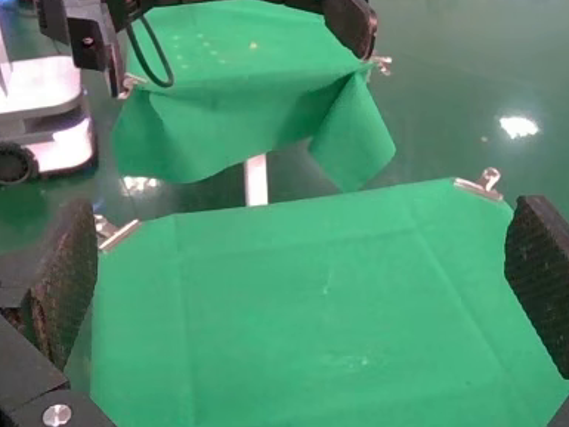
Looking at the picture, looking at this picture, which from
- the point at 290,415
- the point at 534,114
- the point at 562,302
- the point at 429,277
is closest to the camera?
the point at 562,302

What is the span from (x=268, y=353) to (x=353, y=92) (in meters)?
0.77

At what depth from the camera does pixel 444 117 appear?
219.8 centimetres

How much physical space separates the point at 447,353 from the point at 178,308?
1.029 ft

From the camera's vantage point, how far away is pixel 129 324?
757mm

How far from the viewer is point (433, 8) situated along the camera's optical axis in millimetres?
2949

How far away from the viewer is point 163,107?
132.0cm

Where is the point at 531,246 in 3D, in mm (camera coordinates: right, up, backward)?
(53, -7, -140)

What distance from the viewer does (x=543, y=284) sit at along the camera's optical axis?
0.439 feet

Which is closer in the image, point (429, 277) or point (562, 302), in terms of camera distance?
point (562, 302)

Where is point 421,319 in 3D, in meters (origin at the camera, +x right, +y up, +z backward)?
(0.158, -0.122, -0.753)

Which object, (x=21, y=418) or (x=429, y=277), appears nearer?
(x=21, y=418)

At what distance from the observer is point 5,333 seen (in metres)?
0.10

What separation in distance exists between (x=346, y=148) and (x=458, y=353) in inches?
30.56

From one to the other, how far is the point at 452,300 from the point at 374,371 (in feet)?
0.47

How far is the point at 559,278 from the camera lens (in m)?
0.13

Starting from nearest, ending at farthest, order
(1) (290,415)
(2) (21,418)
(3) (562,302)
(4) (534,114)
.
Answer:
1. (2) (21,418)
2. (3) (562,302)
3. (1) (290,415)
4. (4) (534,114)

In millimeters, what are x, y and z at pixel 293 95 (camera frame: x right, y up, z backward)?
(18, 253, -1371)

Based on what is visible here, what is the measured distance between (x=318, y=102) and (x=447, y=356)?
0.80 meters

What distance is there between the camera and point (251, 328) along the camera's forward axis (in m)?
0.75

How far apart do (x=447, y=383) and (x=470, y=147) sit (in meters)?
1.49

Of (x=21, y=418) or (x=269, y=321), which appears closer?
(x=21, y=418)

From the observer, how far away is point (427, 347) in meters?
0.72
